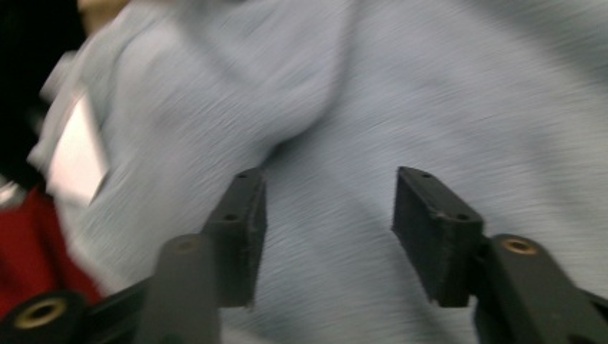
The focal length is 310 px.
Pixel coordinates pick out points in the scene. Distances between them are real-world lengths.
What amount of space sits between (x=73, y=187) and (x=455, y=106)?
23.1 centimetres

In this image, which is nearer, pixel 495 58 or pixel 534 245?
pixel 534 245

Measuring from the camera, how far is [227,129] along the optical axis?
0.179m

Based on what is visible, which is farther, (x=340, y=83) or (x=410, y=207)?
(x=340, y=83)

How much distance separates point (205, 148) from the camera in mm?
179

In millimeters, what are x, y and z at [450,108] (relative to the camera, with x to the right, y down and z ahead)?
(77, -33, 163)

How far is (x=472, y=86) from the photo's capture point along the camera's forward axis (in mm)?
164

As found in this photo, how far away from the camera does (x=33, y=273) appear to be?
17.5 cm

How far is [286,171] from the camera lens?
7.03 inches

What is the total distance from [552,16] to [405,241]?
0.500 feet

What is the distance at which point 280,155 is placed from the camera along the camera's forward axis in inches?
7.23

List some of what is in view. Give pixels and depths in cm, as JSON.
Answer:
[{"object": "towel", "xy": [445, 101], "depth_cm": 16.5}, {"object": "label", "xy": [75, 154], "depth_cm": 20.4}]

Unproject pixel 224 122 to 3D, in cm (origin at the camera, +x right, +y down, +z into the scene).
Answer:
(-4.6, -2.8, 18.0)

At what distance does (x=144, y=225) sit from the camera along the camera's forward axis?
17.3 centimetres

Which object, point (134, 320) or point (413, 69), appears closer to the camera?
point (134, 320)

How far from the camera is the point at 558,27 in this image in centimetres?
15.7

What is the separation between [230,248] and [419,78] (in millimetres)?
147

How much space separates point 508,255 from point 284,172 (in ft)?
0.415
